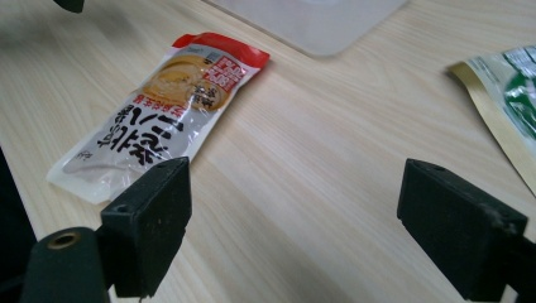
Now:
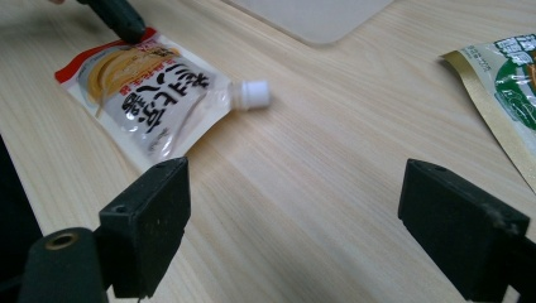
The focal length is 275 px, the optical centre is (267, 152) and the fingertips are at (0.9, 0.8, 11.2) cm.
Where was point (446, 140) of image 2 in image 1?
[453, 157]
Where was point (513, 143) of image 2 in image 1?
[524, 160]
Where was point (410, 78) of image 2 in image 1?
[415, 91]
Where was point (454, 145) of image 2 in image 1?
[461, 162]
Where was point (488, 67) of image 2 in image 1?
[496, 79]
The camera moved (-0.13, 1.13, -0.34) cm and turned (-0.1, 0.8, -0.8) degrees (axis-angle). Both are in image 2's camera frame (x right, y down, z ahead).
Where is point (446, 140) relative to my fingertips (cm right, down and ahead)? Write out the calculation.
In image 1: (453, 157)
Lens distortion: small
Corrected for the turn = (453, 157) rotated by (0.1, -0.8, 0.8) degrees = (447, 159)
Disparity in y = 159 - 140 = 19 px
Pixels from centre = 159 - 152 = 7 px
Depth = (focal length * move down - pixels from centre * move ahead) / disparity = (275 * 1.13 - 7 * (-0.34)) / 19 = (310.75 - (-2.38)) / 19 = 313.13 / 19 = 16.5 cm
Right of the camera ≈ 10.9 cm
Down from the camera ≈ -0.7 cm
From the fingertips = (right, down, depth) - fingertips = (10.9, -0.7, 16.5) - (0.9, 0.8, 11.2) = (10.0, -1.5, 5.3) cm
Between the fingers? no
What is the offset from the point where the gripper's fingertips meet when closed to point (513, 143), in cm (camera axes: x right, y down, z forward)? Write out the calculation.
In image 1: (524, 160)
Lens distortion: small
Corrected for the turn = (524, 160) rotated by (0.1, -0.8, 0.8) degrees = (517, 163)
Disparity in y = 163 - 143 = 20 px
Pixels from centre = 163 - 152 = 11 px
Depth = (focal length * move down - pixels from centre * move ahead) / disparity = (275 * 1.13 - 11 * (-0.34)) / 20 = (310.75 - (-3.74)) / 20 = 314.49 / 20 = 15.7 cm
Right of the camera ≈ 14.2 cm
Down from the camera ≈ -0.5 cm
From the fingertips = (right, down, depth) - fingertips = (14.2, -0.5, 15.7) - (0.9, 0.8, 11.2) = (13.3, -1.3, 4.5) cm
Between the fingers? no
